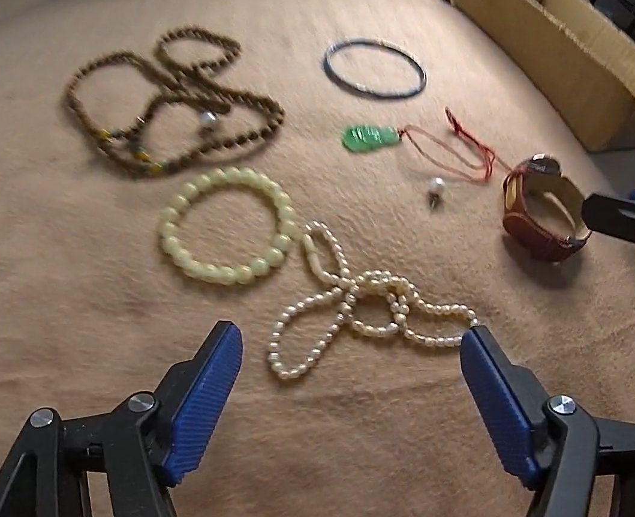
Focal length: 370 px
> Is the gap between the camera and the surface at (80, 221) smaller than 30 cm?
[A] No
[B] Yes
B
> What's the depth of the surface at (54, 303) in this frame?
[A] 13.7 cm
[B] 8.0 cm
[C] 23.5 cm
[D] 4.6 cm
A
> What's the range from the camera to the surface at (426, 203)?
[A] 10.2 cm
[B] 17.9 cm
B
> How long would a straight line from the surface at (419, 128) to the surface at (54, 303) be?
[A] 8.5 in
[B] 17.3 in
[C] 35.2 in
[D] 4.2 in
A
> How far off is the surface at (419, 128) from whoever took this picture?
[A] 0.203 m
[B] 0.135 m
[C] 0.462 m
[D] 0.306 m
A
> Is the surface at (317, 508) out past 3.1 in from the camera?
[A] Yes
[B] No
A
